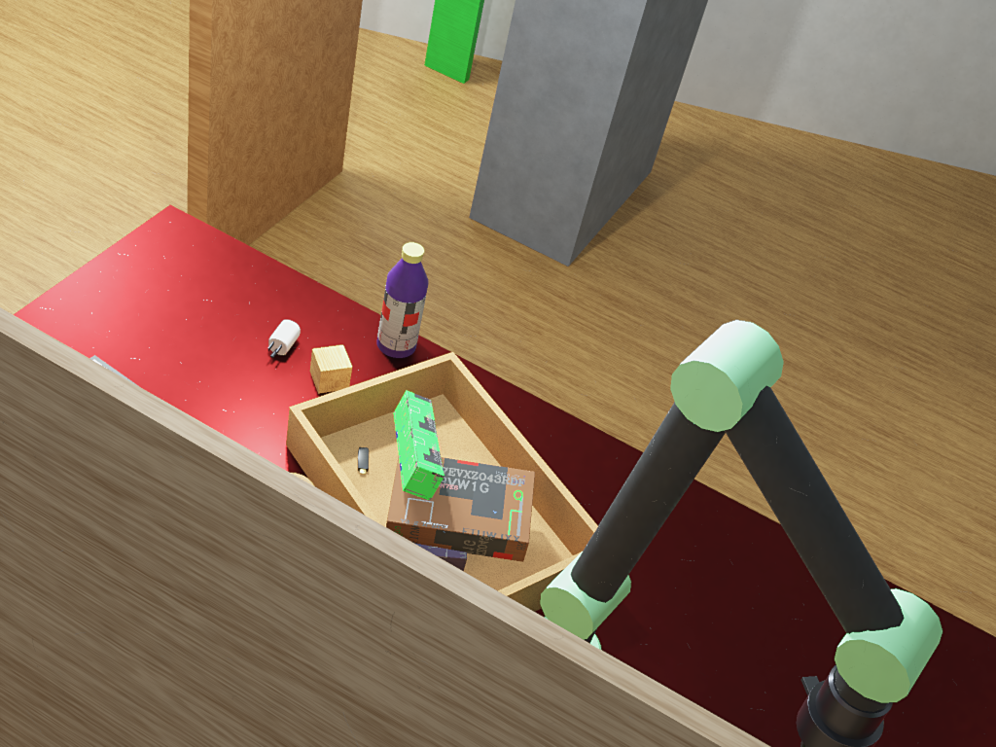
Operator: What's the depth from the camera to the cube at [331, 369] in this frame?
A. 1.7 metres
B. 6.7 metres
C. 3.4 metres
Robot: A. 1.7 metres
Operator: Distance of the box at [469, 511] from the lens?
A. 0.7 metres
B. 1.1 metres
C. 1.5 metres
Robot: C. 1.5 metres
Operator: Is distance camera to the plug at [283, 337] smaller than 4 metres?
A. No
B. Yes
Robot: B. Yes
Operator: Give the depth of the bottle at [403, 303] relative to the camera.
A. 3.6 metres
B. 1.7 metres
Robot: B. 1.7 metres
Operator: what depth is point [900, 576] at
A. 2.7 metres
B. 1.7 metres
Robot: A. 2.7 metres
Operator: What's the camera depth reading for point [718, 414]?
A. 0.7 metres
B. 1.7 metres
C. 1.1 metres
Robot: C. 1.1 metres
